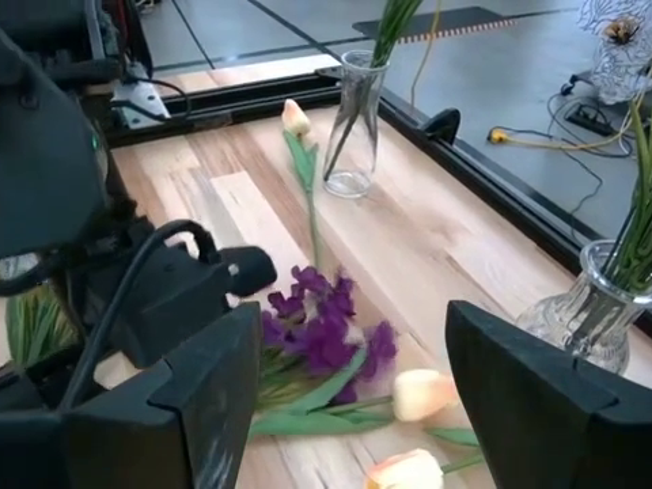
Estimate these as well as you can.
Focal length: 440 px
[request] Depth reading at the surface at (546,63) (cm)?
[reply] 335.5 centimetres
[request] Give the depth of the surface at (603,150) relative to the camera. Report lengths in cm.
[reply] 246.6 centimetres
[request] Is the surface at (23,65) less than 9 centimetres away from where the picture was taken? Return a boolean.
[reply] false
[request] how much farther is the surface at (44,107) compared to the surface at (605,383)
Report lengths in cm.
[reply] 8.3 centimetres
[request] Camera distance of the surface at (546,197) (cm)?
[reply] 210.4 centimetres
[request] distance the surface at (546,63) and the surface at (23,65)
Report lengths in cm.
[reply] 389.8 centimetres
